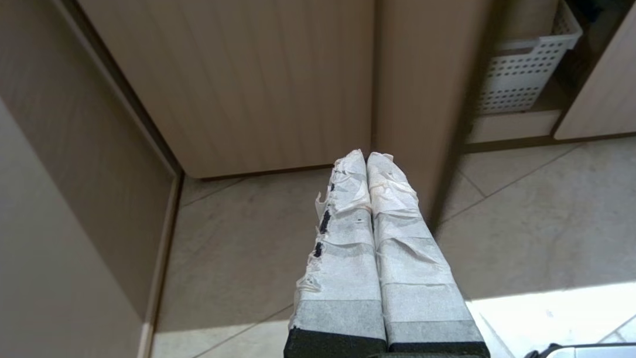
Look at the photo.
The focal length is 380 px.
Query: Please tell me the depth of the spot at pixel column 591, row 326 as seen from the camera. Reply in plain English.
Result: Around 655 mm.
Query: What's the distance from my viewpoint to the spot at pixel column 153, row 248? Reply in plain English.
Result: Maybe 761 mm.
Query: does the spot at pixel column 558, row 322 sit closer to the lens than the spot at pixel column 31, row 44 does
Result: no
